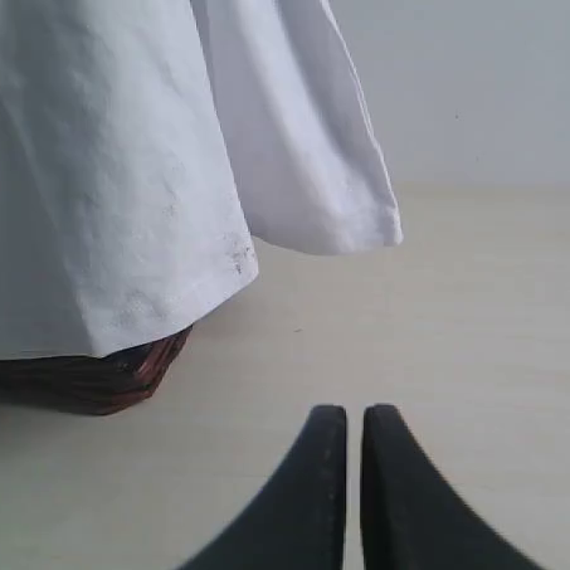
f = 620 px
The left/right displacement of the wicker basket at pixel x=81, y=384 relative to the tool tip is 0.16 metres left.
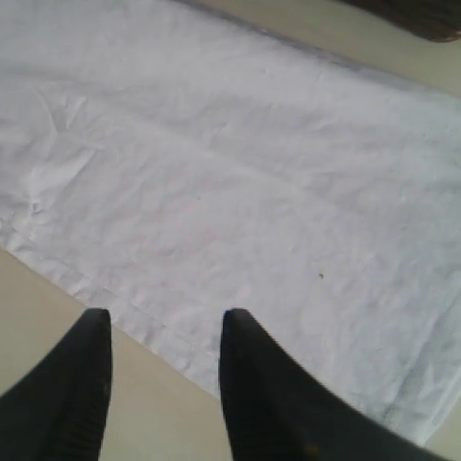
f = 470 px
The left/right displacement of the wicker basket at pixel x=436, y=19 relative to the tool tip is 0.17 metres right.
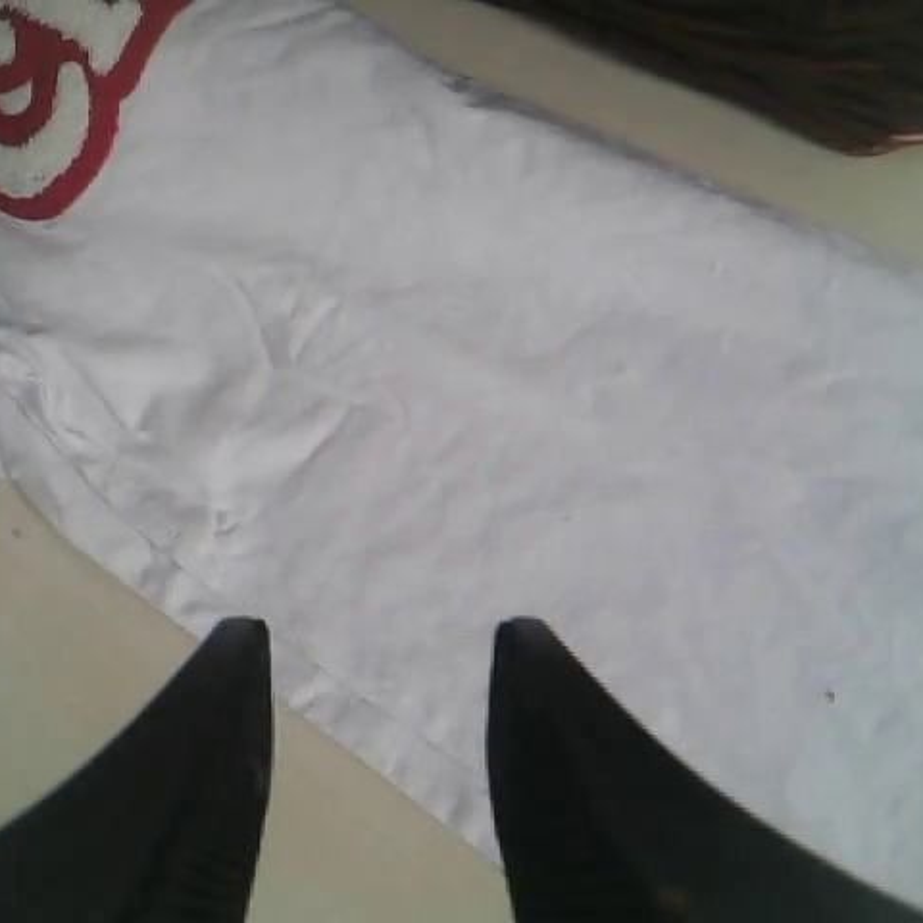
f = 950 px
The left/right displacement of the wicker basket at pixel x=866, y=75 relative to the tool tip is 0.16 metres right.
